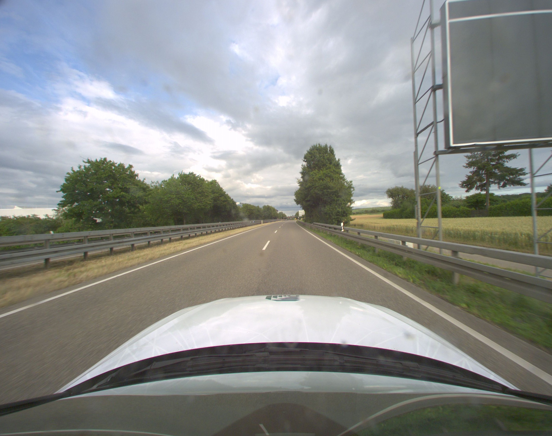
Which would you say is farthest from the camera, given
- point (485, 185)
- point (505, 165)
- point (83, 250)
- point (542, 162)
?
point (485, 185)

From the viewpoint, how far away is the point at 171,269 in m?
6.26

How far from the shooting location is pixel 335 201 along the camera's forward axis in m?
25.2

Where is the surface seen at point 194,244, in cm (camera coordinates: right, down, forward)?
(-506, 160, 1220)

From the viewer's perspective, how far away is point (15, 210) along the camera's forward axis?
59.2 metres

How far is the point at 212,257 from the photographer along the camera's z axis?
319 inches

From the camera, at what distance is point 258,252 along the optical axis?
9309mm

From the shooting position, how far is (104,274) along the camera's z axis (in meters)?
5.80

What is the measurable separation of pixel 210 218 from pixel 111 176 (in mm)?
31464

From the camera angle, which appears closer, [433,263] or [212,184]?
[433,263]

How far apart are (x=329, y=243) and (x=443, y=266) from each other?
7429 mm

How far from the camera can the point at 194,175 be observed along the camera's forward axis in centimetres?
4082

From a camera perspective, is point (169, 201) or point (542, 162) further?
point (169, 201)

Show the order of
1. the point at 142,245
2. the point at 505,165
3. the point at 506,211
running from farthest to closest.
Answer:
the point at 505,165, the point at 506,211, the point at 142,245

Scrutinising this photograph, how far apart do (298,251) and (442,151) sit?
618cm

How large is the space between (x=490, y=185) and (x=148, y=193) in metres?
57.4

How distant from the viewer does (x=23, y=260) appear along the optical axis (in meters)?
6.21

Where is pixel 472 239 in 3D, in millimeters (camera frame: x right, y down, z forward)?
(13454, 1560, 14458)

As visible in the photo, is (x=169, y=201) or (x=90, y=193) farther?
(x=169, y=201)

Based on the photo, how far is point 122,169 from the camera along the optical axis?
91.7 ft

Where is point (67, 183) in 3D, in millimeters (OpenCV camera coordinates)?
(-22966, -3557, 22292)

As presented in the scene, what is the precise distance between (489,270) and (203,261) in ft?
24.1

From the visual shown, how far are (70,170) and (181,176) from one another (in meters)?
16.5
